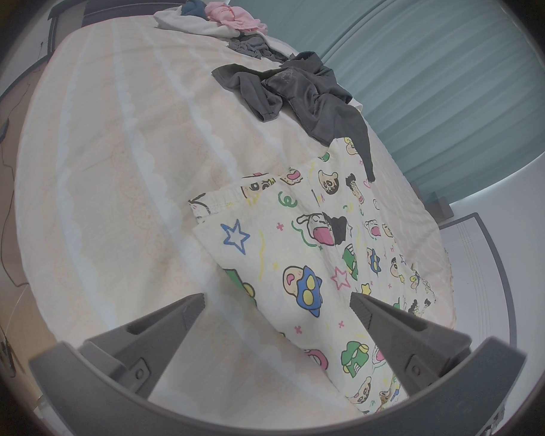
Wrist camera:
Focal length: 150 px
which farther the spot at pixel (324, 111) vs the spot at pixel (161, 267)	spot at pixel (324, 111)
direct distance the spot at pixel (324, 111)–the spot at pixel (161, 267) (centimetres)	33.8
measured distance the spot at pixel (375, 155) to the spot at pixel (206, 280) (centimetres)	71.9
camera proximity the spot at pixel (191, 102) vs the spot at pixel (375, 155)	spot at pixel (191, 102)
